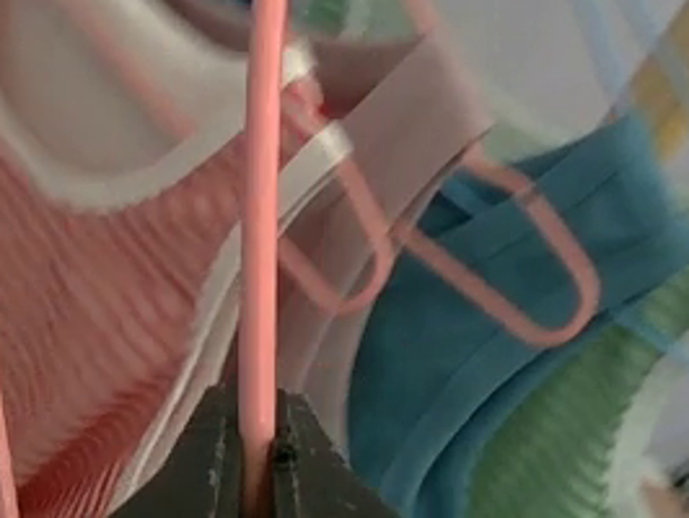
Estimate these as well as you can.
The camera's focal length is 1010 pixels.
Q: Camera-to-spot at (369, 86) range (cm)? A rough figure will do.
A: Approximately 40 cm
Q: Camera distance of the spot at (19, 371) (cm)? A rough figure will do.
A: Approximately 43 cm
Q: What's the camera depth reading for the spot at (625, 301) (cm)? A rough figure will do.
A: Approximately 43 cm
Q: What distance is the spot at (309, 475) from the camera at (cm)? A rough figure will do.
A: Approximately 11 cm
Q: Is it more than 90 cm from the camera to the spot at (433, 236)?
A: Nope
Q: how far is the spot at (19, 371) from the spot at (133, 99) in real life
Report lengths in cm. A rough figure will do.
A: Approximately 13 cm
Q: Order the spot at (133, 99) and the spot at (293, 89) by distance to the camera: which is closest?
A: The spot at (293, 89)
